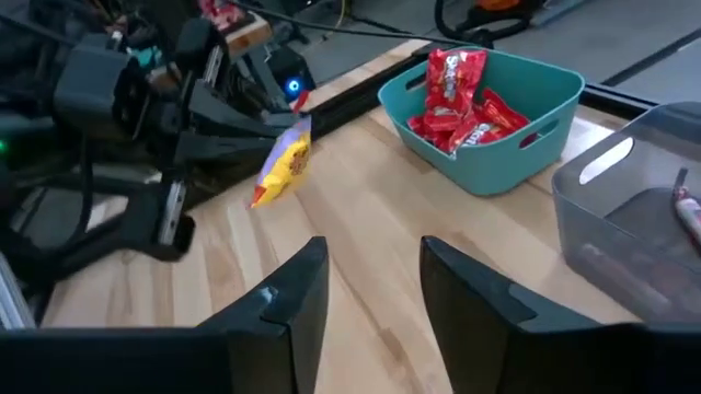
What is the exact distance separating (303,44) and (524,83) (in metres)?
3.892

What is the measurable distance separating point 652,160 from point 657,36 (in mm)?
2311

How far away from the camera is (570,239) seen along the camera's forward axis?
266 millimetres

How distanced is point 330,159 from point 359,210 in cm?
13.0

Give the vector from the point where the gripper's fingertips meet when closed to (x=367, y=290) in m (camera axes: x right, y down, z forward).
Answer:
(0.008, 0.071, 0.227)

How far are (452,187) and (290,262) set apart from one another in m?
0.339

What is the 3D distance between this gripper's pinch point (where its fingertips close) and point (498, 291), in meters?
0.043

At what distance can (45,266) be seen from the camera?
0.507m

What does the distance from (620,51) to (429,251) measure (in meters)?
2.481

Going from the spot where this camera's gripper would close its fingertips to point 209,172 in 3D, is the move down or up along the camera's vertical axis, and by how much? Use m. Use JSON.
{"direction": "up", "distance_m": 0.036}

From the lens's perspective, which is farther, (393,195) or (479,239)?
(393,195)

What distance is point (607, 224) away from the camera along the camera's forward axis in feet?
0.717

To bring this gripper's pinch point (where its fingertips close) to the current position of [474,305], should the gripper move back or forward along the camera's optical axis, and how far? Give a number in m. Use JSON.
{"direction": "back", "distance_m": 0.037}

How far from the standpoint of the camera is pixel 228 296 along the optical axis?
0.390m

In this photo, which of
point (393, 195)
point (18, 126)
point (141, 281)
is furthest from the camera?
point (141, 281)

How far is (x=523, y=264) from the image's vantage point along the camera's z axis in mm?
302

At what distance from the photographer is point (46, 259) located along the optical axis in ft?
1.671

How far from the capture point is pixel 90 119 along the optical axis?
0.715 feet

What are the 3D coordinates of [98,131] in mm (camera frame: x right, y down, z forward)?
(-163, -42, 231)

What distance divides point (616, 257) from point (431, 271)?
20.4 cm

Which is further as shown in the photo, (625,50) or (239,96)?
(625,50)

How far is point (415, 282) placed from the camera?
32.4cm

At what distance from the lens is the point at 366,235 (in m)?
0.387

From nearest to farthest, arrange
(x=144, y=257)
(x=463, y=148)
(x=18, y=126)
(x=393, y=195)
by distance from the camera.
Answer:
(x=18, y=126)
(x=463, y=148)
(x=393, y=195)
(x=144, y=257)

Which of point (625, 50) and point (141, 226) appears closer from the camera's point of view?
point (141, 226)

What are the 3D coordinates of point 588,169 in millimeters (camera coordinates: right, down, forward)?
(185, -20, 272)

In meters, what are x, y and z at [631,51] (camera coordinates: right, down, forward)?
(1.521, -0.771, 1.896)
